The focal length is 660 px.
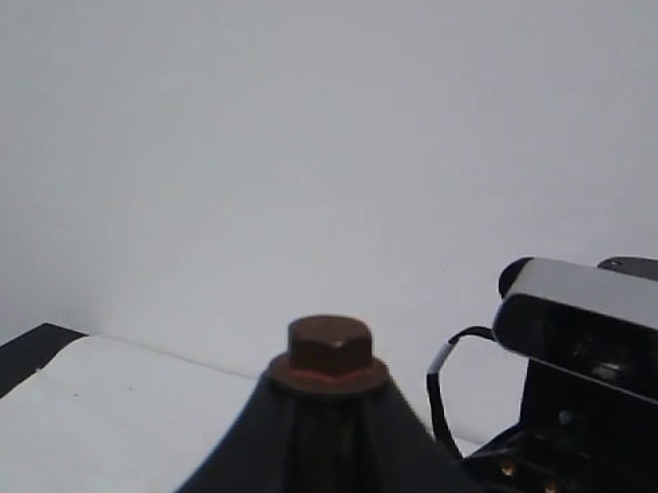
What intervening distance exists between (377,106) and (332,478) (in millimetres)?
478

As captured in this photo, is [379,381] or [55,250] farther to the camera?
[55,250]

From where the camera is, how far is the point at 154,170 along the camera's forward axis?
2.054ft

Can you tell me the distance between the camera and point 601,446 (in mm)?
200

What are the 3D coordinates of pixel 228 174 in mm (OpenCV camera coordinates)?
(-94, -67, 609)

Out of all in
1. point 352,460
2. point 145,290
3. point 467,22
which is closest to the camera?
point 352,460

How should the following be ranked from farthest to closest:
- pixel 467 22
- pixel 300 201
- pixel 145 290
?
pixel 145 290 → pixel 300 201 → pixel 467 22

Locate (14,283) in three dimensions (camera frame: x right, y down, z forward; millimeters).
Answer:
(-342, 41, 714)

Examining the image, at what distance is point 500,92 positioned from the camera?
527mm

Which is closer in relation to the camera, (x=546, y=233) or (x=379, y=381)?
(x=379, y=381)

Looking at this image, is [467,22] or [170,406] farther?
[170,406]

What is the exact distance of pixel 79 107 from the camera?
2.039 ft

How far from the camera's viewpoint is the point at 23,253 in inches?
27.42

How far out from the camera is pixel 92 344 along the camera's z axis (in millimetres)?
709

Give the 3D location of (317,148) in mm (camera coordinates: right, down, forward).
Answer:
(-10, -86, 580)

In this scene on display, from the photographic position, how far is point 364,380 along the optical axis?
0.352 ft

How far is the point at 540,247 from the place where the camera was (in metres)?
0.562

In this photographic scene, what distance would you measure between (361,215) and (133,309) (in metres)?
0.271

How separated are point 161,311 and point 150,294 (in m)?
0.021

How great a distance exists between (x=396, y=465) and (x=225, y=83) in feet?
1.748

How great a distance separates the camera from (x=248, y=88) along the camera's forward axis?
576 millimetres

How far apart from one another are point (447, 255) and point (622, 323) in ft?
1.343
